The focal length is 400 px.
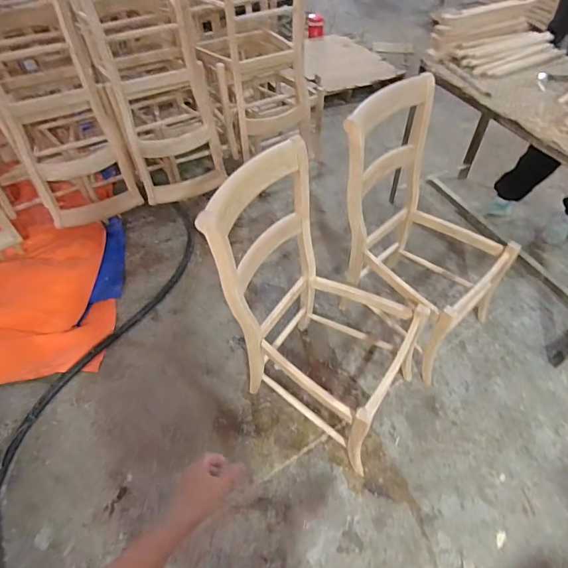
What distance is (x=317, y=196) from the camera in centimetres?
241.4

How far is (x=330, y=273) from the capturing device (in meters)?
2.010

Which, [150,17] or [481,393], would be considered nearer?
[481,393]

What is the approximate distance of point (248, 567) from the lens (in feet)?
4.065

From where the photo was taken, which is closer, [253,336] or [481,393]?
[253,336]

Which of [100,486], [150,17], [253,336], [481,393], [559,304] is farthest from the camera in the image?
[150,17]

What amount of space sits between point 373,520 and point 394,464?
202 mm

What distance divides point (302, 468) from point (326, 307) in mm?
708

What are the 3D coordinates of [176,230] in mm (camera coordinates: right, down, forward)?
(-592, -295, 2207)

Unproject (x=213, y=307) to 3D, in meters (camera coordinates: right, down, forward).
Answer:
(-0.323, 0.109, 1.842)

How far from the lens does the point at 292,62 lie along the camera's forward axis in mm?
1880

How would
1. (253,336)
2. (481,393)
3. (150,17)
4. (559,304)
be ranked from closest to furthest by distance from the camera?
(253,336), (481,393), (559,304), (150,17)

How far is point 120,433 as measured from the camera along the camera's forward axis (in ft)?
4.974

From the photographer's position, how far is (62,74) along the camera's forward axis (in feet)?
6.236

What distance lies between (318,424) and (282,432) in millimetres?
150

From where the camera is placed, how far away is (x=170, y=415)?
1557 mm

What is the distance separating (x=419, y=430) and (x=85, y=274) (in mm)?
1758

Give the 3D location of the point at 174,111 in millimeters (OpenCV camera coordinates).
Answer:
(-651, -1028, 2384)

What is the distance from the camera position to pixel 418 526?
4.330 feet

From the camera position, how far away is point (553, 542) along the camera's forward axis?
1271mm

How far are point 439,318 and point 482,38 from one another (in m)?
1.243

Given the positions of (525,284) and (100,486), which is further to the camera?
(525,284)

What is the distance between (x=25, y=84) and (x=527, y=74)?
2.153 m
